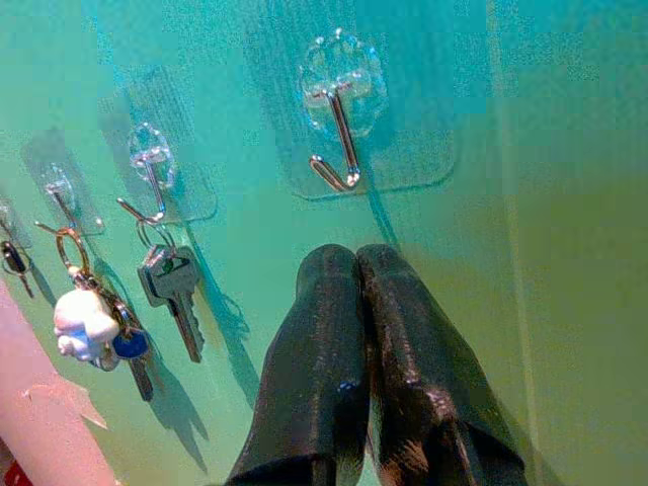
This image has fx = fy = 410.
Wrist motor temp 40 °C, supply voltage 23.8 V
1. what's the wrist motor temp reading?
40 °C
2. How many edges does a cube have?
12 edges
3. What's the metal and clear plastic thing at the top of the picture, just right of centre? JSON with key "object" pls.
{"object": "hook"}
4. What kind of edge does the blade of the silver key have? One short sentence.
The blade has a jagged, toothed edge.
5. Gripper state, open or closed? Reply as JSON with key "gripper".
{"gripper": "closed"}
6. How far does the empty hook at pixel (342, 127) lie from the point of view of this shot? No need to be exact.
Depth: 11 centimeters.
